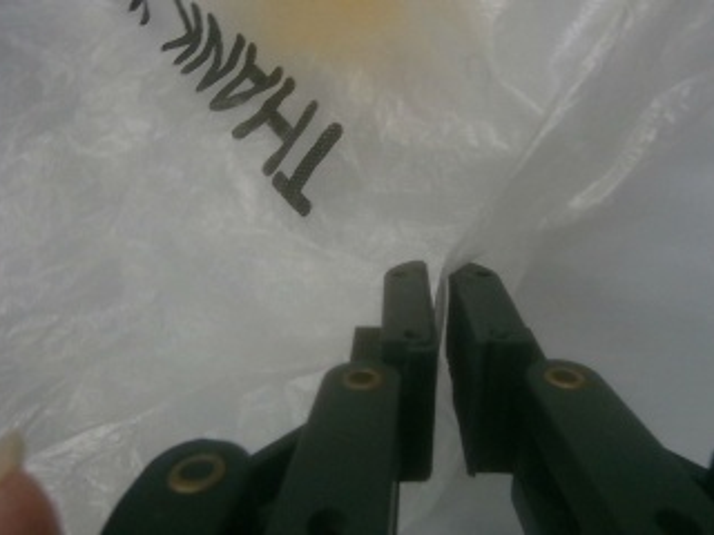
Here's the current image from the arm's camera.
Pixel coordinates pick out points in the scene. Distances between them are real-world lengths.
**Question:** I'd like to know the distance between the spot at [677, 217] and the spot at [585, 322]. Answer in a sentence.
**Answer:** That's roughly 4.1 cm.

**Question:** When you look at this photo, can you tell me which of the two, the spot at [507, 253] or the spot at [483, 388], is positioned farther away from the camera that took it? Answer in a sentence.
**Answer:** The spot at [507, 253] is deeper.

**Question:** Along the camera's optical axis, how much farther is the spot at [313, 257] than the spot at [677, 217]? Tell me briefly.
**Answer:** Estimated 3.1 cm.

